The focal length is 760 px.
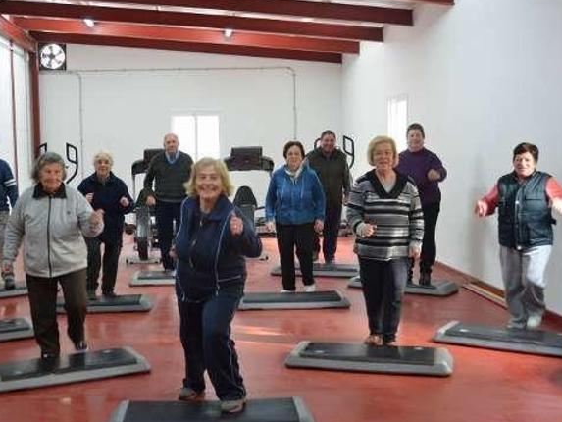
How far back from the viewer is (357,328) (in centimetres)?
574

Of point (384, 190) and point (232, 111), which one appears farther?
point (232, 111)

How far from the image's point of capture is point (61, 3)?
10329mm

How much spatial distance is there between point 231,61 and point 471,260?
718cm

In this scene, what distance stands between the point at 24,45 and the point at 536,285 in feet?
30.1

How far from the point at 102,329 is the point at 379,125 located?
6.55m

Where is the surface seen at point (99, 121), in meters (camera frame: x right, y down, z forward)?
(-3.21, -1.59, 13.25)

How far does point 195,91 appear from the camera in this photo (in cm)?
1347

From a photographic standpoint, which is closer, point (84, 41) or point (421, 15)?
point (421, 15)

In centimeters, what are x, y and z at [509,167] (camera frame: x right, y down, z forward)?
(196, -38, 665)

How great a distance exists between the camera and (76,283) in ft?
14.5

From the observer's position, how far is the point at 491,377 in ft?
14.8

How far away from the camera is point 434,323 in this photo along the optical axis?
5.88 m

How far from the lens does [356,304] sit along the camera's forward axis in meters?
6.58

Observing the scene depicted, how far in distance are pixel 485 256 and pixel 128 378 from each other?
13.4 ft

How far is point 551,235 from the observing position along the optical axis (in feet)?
17.4

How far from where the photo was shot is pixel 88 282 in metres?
6.44

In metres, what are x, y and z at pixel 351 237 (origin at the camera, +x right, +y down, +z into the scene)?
(1.07, 0.41, 11.55)

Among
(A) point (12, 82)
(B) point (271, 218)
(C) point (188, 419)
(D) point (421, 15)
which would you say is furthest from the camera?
(A) point (12, 82)

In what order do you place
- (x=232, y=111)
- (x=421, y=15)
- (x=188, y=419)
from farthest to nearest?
(x=232, y=111) > (x=421, y=15) > (x=188, y=419)

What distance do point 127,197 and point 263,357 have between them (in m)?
2.04

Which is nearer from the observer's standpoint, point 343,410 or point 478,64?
point 343,410

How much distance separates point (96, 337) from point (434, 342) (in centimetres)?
241
